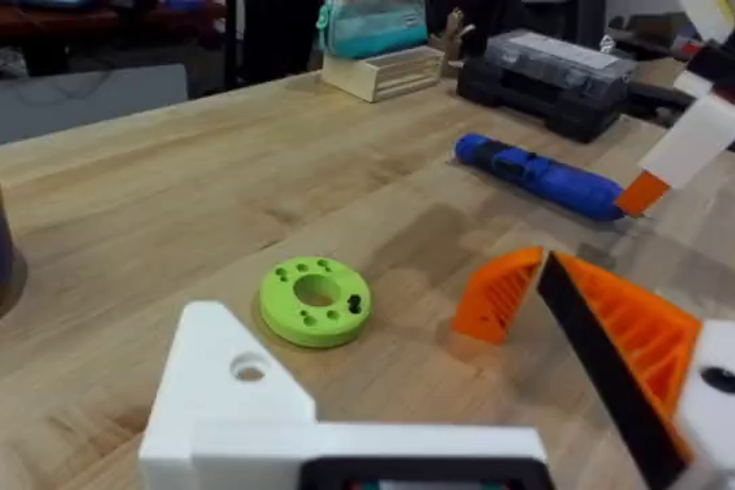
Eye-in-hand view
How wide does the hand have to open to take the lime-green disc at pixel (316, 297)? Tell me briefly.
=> It measures about 8.6 cm.
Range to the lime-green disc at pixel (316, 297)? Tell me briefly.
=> 41.1 cm, roughly.
